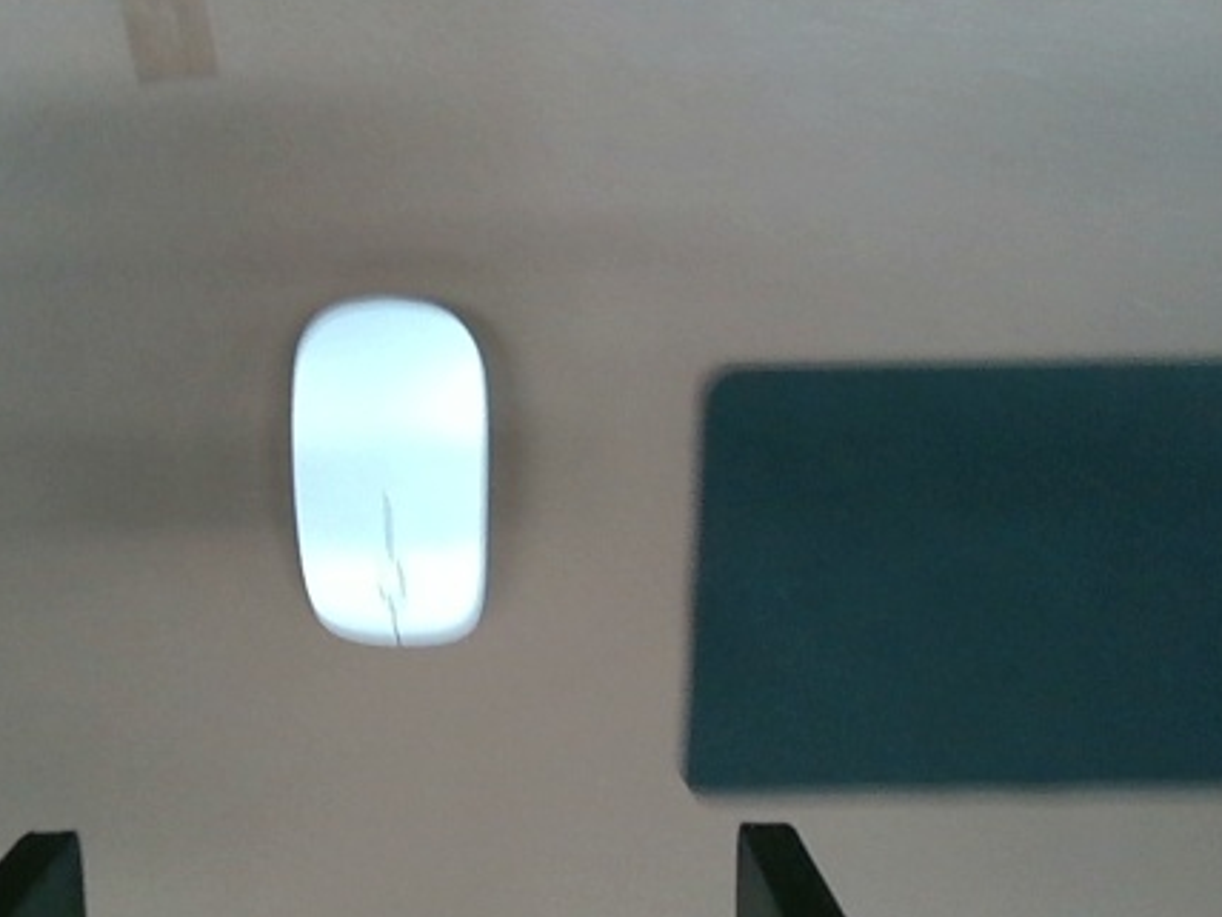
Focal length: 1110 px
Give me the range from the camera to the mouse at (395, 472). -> 34.2 cm
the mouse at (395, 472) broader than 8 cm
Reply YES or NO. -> NO
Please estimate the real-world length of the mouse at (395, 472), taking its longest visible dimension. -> 11.4 cm
